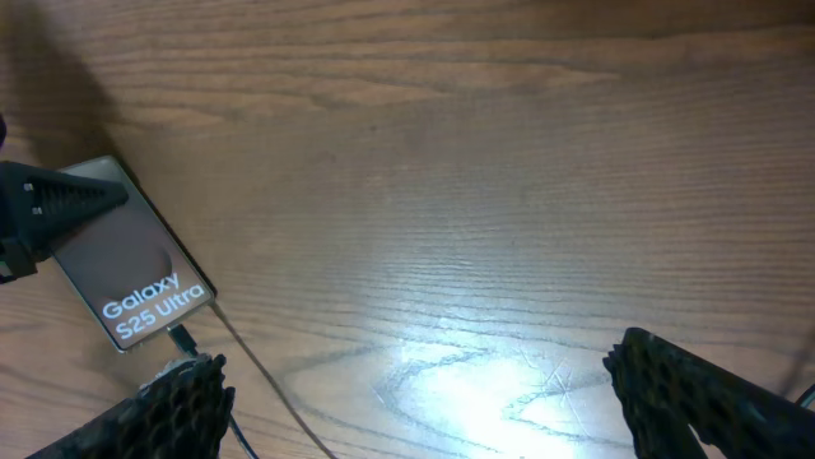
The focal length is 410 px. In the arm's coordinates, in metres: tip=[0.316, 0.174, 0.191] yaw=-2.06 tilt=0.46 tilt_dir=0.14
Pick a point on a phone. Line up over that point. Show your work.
Phone: pixel (143, 287)
Spot straight below the gripper: (487, 262)
Error right in the image ≈ -0.280 m
Error up in the image ≈ -0.031 m
Image right, in the arm's axes = (cos(yaw), sin(yaw)) = (cos(-2.06), sin(-2.06)) = (-0.470, -0.883)
Image up, in the arm's axes = (-sin(yaw), cos(yaw)) = (0.883, -0.470)
Move = error right · image right + error up · image up = -0.280 · (-0.470, -0.883) + (-0.031) · (0.883, -0.470) = (0.104, 0.262) m
Target = tip + move = (0.316, 0.174) + (0.104, 0.262) = (0.420, 0.436) m
Length of the move = √(0.104² + 0.262²) = 0.282 m
Lined up before moving (within 0.02 m)? 0.282 ≥ 0.02, so no
